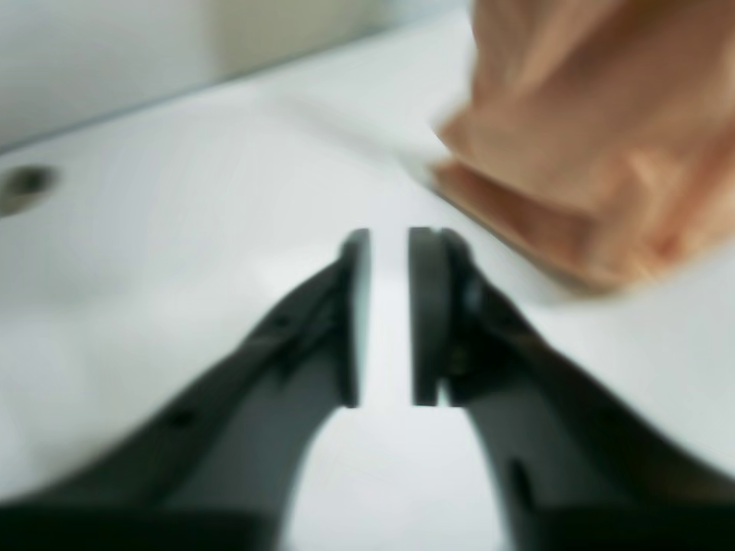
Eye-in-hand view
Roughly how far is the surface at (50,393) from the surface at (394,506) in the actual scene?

The vector from the surface at (50,393) to the surface at (394,506) has a length of 29.7 cm.

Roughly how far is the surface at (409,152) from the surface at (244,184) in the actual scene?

The vector from the surface at (409,152) to the surface at (244,184) has a length of 16.8 cm.

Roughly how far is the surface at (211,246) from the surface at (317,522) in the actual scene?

The vector from the surface at (211,246) to the surface at (317,522) has a length of 25.6 cm.

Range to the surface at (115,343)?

The surface at (115,343) lies at roughly 36.6 cm from the camera.

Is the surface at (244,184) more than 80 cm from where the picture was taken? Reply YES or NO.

NO

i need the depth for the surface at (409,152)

The depth of the surface at (409,152) is 39.8 cm.

